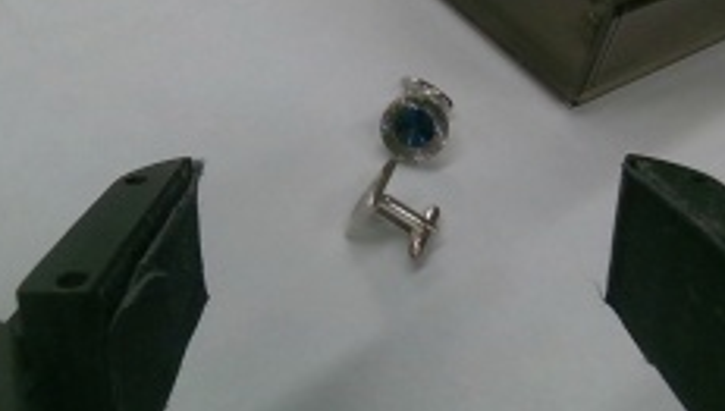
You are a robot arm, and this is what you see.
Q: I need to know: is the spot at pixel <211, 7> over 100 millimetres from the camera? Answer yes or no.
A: yes
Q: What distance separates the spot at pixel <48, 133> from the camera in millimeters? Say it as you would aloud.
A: one hundred eighty millimetres
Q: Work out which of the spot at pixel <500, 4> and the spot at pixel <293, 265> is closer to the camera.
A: the spot at pixel <293, 265>
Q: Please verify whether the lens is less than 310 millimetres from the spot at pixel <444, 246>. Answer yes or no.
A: yes
